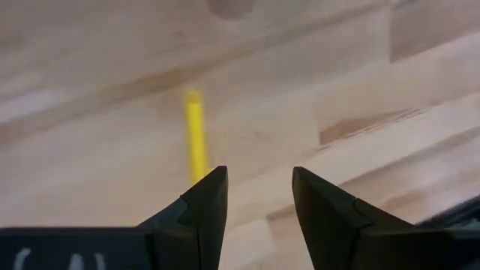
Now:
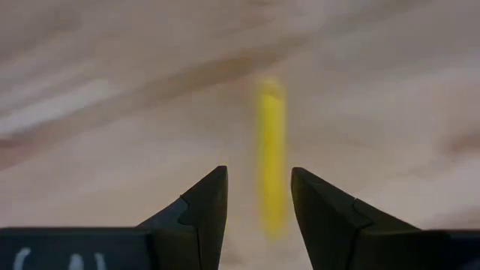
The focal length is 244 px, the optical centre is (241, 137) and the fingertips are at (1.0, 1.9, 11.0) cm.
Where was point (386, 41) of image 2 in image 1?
[277, 64]
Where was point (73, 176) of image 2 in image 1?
[22, 176]
